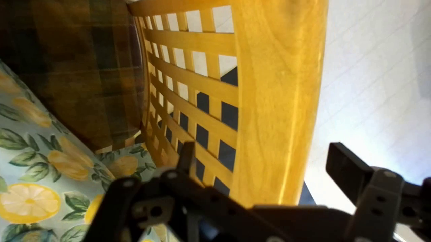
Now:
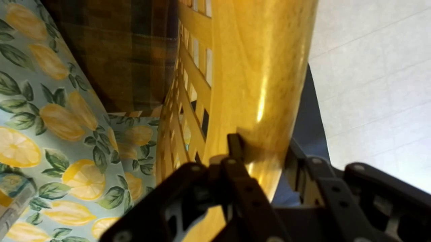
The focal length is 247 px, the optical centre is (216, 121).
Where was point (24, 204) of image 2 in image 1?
out of view
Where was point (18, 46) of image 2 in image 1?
[5, 103]
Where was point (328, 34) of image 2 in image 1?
hidden
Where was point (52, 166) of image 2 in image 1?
[73, 210]
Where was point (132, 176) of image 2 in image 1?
hidden
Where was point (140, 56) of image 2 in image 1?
[111, 89]
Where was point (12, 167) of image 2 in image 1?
[28, 225]
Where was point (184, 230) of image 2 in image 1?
on the gripper
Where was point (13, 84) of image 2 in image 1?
[19, 138]
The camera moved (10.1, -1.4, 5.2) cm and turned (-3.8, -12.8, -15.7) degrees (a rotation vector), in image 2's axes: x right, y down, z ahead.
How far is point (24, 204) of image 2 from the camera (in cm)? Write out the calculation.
Same point in image 1: out of view, so can't triangulate
Estimated depth ≈ 39.0 cm
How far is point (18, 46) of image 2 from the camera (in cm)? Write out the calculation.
Same point in image 1: (5, 103)
Lens distortion: small
With the camera's turn undone = (5, 103) rotated by (3.8, 12.8, 15.7) degrees = (96, 48)
Disparity in x = 96 − 18 = 78 px
Pixels from centre = 96 − 216 = -120 px
Depth = (focal length × move right − pixels from centre × move ahead) ÷ disparity = (247 × 10.1 − (-120) × 5.2) ÷ 78 = (2494.7 − (-624)) ÷ 78 = 3118.7 ÷ 78 = 40.0 cm
